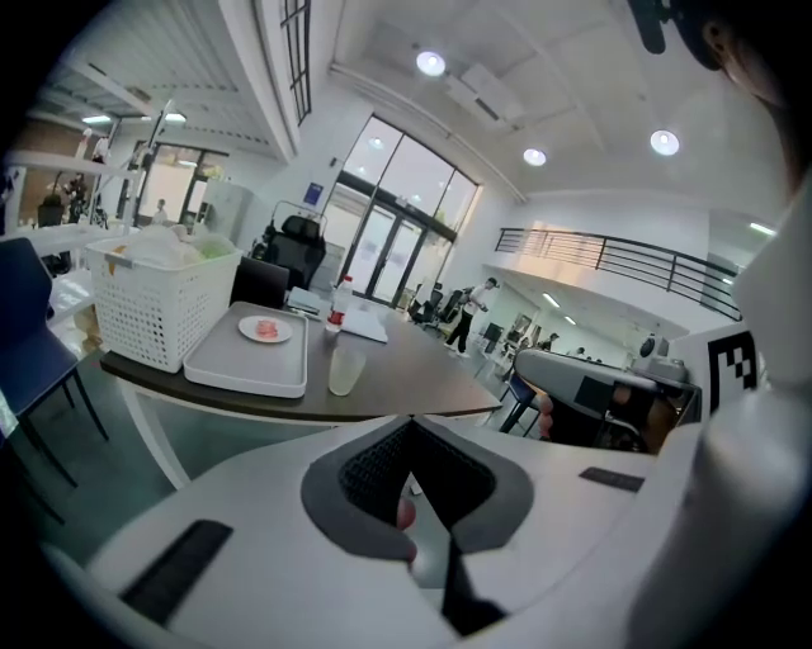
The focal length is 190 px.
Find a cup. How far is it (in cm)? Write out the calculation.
Position in the image: (344, 370)
Edge pixels: (329, 368), (358, 378)
Apparent span = sqrt((358 - 329)^2 + (378 - 368)^2) = 31 px
Real span: about 7.0 cm
Distance from the camera = focal length * real span / apparent span = 190 * 7.0 / 31 = 42.9 cm
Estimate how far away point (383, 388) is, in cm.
53.0
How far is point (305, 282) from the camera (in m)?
1.537
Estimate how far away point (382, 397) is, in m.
0.491
